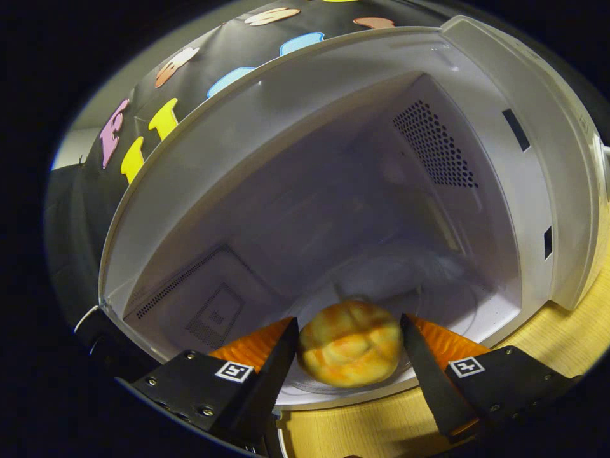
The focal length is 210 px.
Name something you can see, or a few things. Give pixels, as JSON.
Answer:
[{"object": "glass turntable", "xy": [444, 299]}, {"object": "bread roll", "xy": [350, 343]}, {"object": "open microwave", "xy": [508, 95]}]

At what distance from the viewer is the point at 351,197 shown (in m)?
0.250

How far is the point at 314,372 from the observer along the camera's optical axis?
3.84 inches

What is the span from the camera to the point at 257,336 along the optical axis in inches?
4.22

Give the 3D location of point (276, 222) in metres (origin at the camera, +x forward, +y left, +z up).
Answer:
(0.281, 0.040, 0.009)

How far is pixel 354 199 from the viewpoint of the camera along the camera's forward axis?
0.822 feet

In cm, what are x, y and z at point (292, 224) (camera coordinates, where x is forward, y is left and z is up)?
(27.9, 1.7, 0.7)

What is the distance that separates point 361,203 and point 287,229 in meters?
0.106

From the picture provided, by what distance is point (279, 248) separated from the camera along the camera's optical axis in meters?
0.297

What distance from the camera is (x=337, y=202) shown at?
0.256 m

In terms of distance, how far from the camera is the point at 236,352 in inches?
3.47

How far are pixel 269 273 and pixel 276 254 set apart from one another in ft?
0.134

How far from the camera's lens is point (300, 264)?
0.299m
